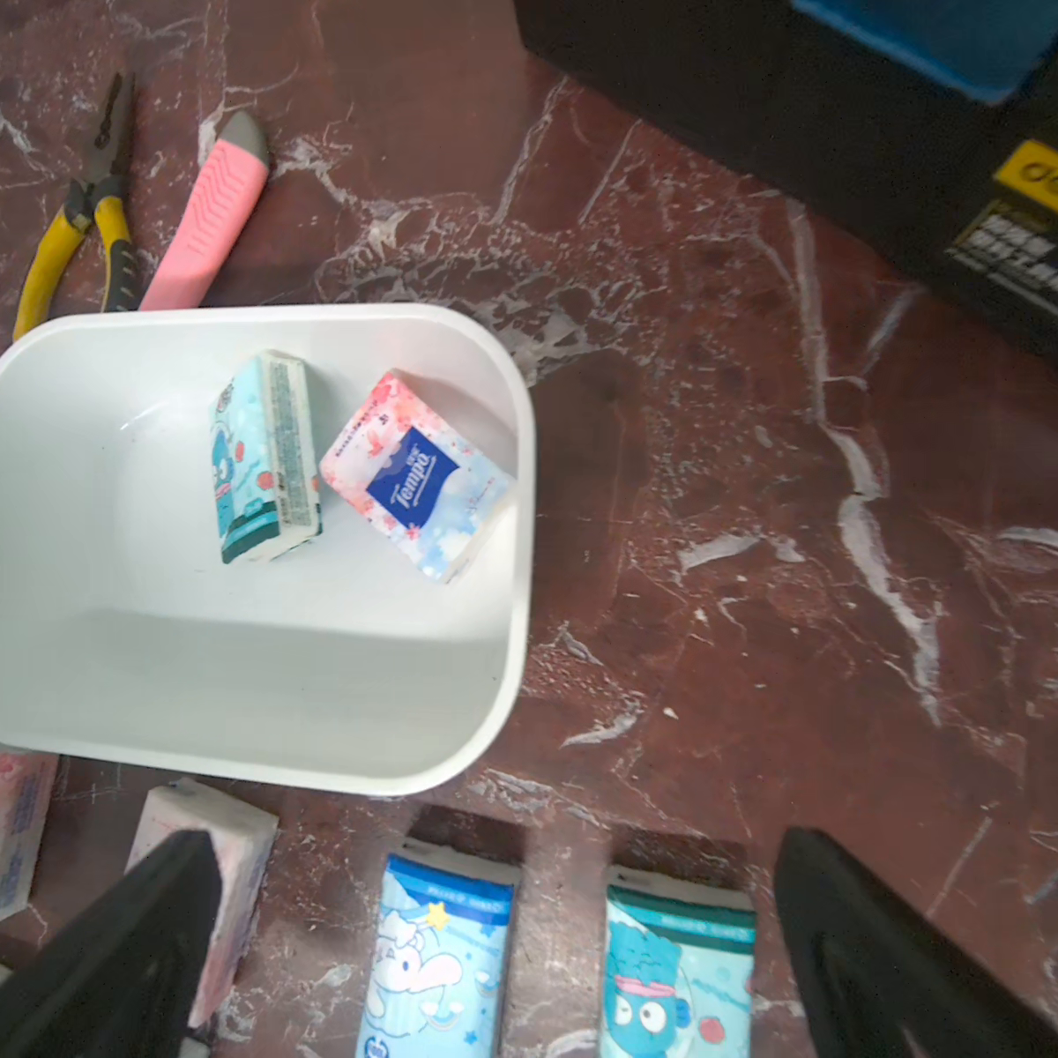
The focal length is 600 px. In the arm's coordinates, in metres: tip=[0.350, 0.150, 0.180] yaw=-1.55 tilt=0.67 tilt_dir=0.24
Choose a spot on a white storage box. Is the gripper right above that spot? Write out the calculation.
White storage box: at (323, 670)
Spot straight below the gripper: (560, 725)
Error right in the image ≈ -0.108 m
Error up in the image ≈ 0.020 m
Image right, in the arm's axes = (cos(yaw), sin(yaw)) = (cos(-1.55), sin(-1.55)) = (0.021, -1.000)
Image up, in the arm's axes = (-sin(yaw), cos(yaw)) = (1.000, 0.021)
Move = error right * image right + error up * image up = -0.108 * (0.021, -1.000) + 0.020 * (1.000, 0.021) = (0.018, 0.108) m
Target = tip + move = (0.350, 0.150) + (0.018, 0.108) = (0.368, 0.258) m
Distance to move = sqrt(0.018^2 + 0.108^2) = 0.109 m
Lined up (within 0.02 m)? 0.109 >= 0.02, so no
